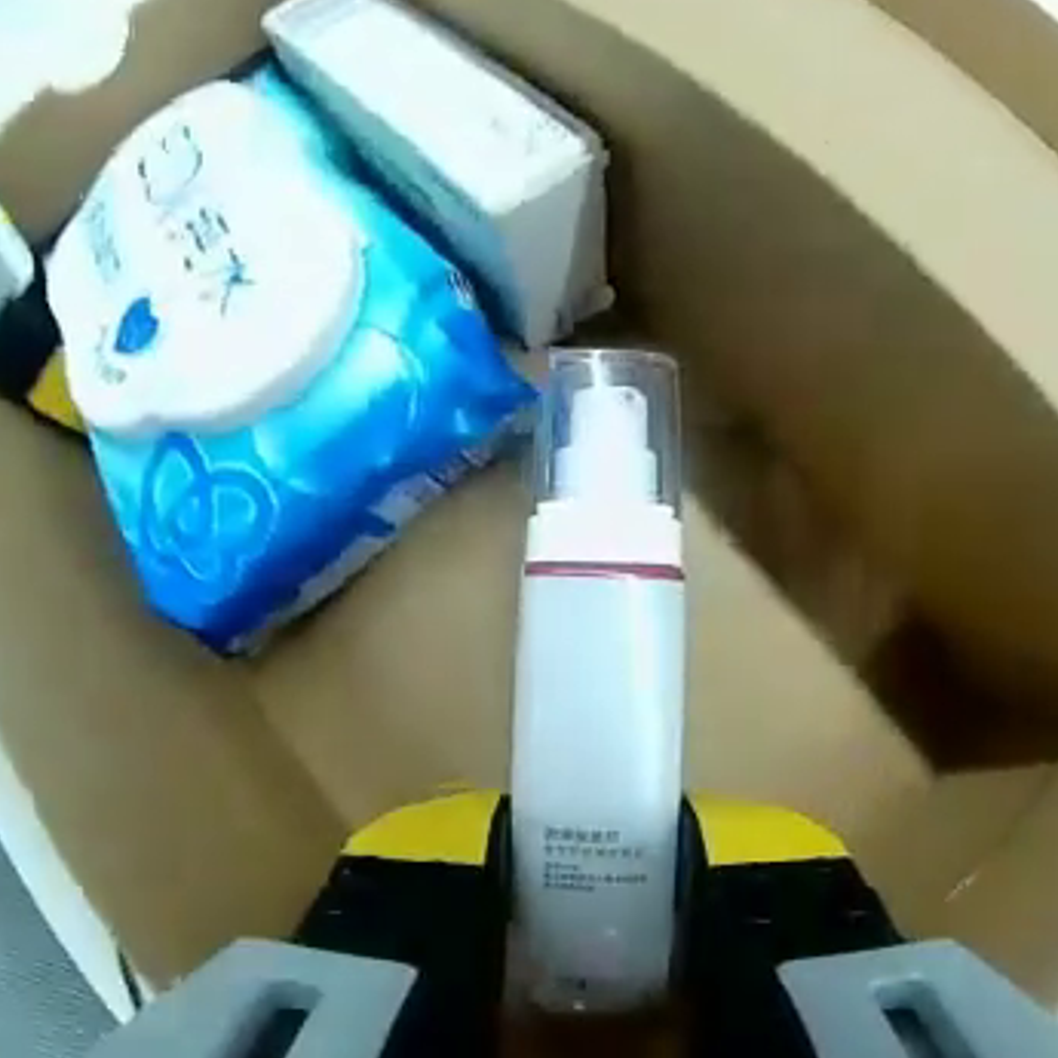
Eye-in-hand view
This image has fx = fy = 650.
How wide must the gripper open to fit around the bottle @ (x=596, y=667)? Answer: The estimated width of the bottle @ (x=596, y=667) is 0.027 meters.
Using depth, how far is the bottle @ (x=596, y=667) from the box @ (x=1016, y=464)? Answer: The estimated distance from the box @ (x=1016, y=464) to the bottle @ (x=596, y=667) is 0.072 meters.
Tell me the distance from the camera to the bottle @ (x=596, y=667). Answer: The range from the camera to the bottle @ (x=596, y=667) is 0.100 meters.
